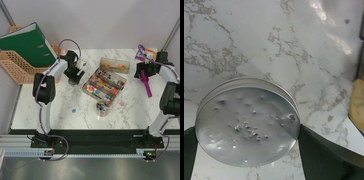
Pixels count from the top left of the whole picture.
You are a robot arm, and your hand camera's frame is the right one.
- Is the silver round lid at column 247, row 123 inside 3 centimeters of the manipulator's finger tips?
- Yep.
